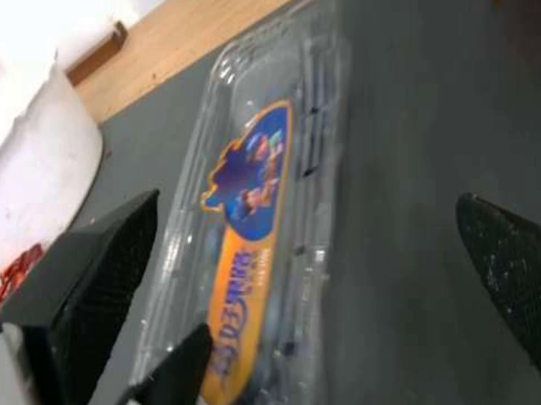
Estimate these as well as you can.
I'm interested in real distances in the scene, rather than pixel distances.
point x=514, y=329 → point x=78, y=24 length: 26.7 inches
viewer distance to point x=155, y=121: 15.2 inches
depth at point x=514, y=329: 3.8 inches
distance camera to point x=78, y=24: 23.5 inches
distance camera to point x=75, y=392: 3.0 inches
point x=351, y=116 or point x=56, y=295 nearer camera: Point x=56, y=295
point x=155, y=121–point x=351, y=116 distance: 9.2 inches
